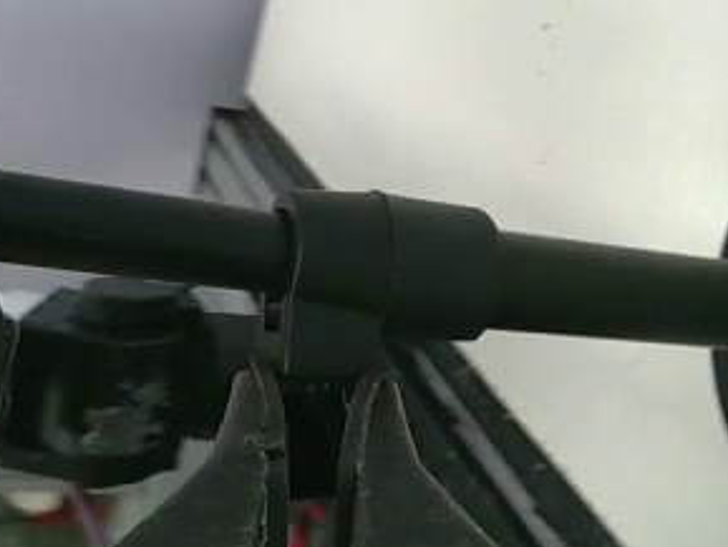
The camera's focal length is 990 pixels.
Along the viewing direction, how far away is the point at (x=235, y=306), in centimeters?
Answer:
49.2
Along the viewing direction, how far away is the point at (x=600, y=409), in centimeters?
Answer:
30.3
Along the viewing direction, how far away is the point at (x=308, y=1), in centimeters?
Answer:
56.5
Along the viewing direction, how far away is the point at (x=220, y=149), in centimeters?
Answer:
70.1
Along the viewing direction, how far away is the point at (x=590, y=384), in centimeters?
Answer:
30.8
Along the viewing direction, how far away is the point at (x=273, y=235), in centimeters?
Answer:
15.1
